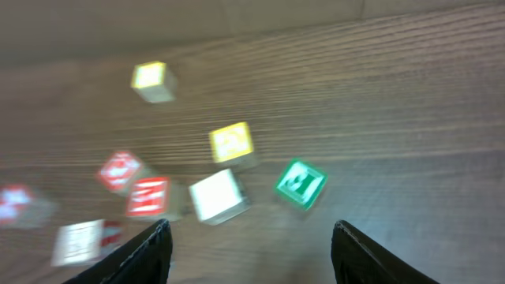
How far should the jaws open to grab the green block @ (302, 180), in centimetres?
That'd be about 2.9 cm.
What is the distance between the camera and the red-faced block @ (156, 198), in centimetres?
That's 20.6 cm.
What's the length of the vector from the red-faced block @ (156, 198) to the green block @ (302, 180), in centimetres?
Roughly 11.6 cm.
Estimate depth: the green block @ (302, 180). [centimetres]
Estimated at 18.5 cm.
